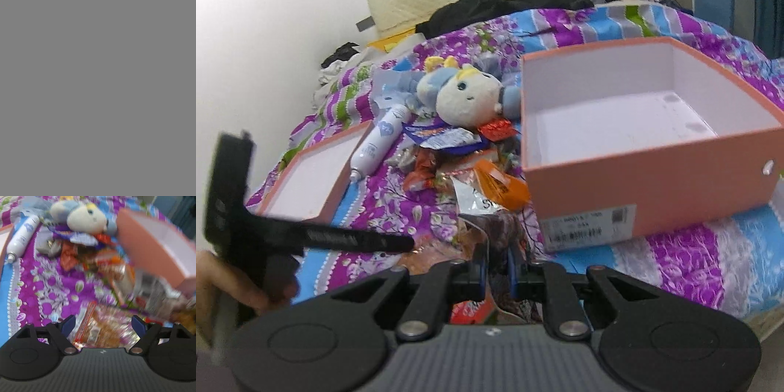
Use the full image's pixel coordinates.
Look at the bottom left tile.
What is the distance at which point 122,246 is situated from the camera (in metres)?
0.364

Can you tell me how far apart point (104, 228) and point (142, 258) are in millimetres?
170

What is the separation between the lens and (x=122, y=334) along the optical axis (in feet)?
0.676

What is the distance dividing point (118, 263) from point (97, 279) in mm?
64

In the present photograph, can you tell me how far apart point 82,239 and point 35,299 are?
0.199 meters

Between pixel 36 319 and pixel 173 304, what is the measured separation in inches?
9.69

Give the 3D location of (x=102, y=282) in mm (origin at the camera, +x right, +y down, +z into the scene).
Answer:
(9, -27, 263)

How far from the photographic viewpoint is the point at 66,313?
21.5 cm

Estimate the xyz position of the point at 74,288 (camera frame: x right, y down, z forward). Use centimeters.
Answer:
(-4.8, -1.1, 22.9)

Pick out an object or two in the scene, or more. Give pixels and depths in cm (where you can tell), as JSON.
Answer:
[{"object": "purple floral bedspread", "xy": [47, 280], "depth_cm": 23.2}, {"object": "white-and-blue plush toy", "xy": [87, 218], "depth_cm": 29.0}, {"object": "deep salmon-pink cardboard box", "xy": [157, 249], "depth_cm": 22.2}, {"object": "clear orange-and-pink snack packet", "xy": [104, 329]}]

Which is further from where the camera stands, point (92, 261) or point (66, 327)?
point (92, 261)

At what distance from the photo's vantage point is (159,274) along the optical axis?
23.3 centimetres

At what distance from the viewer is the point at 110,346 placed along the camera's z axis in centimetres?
19.0

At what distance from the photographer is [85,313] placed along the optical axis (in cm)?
22.0

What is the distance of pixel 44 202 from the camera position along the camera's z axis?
0.322 meters

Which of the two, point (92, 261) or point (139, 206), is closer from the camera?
point (92, 261)

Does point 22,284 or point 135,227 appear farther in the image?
point 135,227

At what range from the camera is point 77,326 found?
0.666 ft
